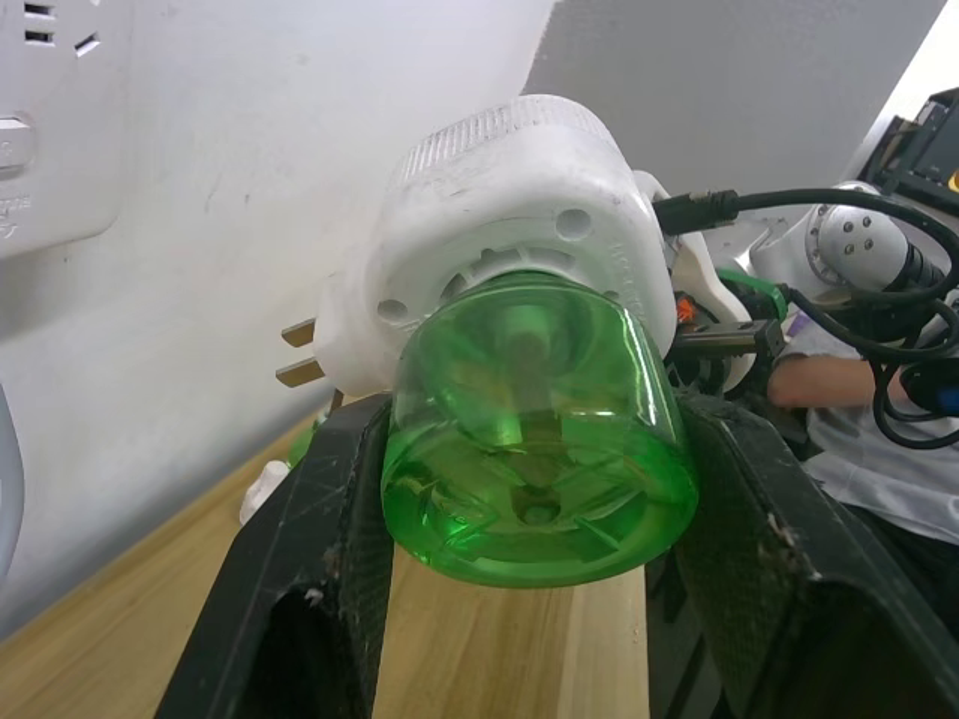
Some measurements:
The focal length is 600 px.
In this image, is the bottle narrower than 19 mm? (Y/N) N.
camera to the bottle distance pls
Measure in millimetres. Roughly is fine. About 75 mm.
